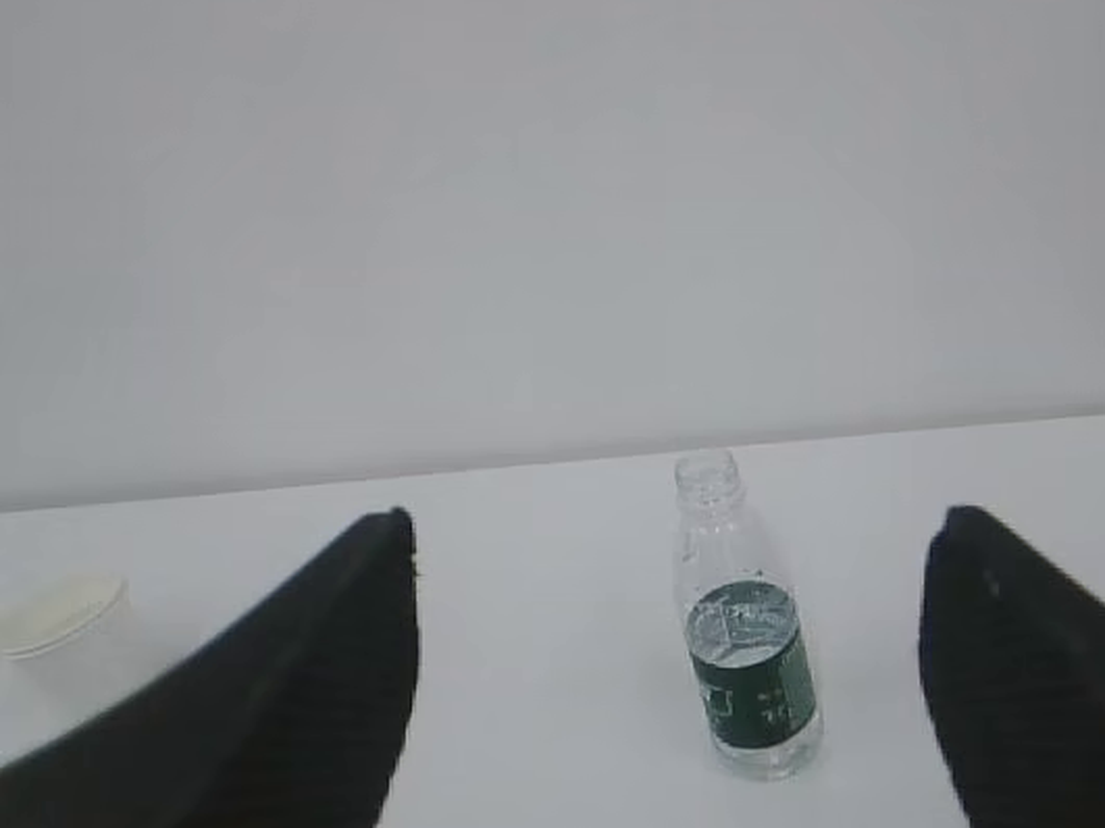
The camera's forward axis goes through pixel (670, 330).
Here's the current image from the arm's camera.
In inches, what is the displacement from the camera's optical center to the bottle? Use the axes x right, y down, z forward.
[1.1, 4.7, 18.5]
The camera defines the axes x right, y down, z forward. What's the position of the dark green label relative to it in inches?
[1.7, 7.0, 19.2]
